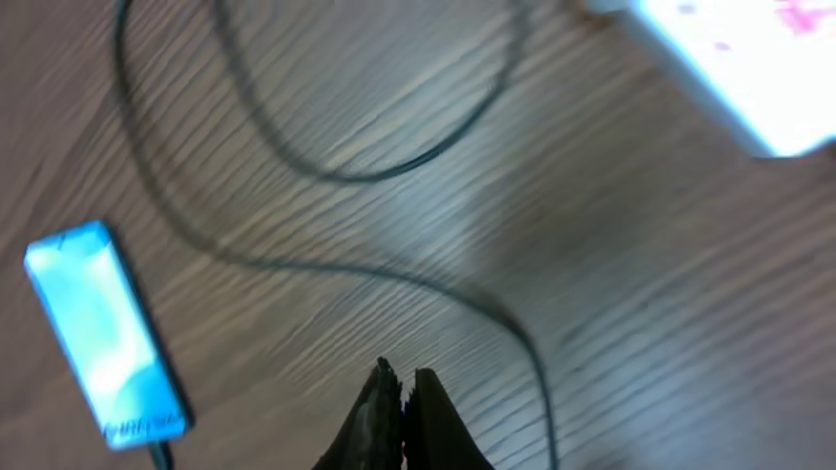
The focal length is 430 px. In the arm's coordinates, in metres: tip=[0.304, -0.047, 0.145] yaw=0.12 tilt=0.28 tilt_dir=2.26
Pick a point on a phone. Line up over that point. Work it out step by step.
Phone: pixel (73, 263)
Going straight down, the gripper lands at: (456, 243)
Error right in the picture ≈ -0.256 m
Error up in the picture ≈ -0.024 m
Picture right, in the arm's axes = (cos(yaw), sin(yaw)) = (cos(0.12), sin(0.12)) = (0.993, 0.120)
Picture up, in the arm's axes = (-sin(yaw), cos(yaw)) = (-0.120, 0.993)
Move = error right · picture right + error up · picture up = -0.256 · (0.993, 0.120) + (-0.024) · (-0.120, 0.993) = (-0.251, -0.055) m
Goal = tip + move = (0.304, -0.047) + (-0.251, -0.055) = (0.053, -0.102) m
Distance to move = √((-0.251)² + (-0.055)²) = 0.257 m
Lined up to begin with (within 0.02 m)? 0.257 ≥ 0.02, so no
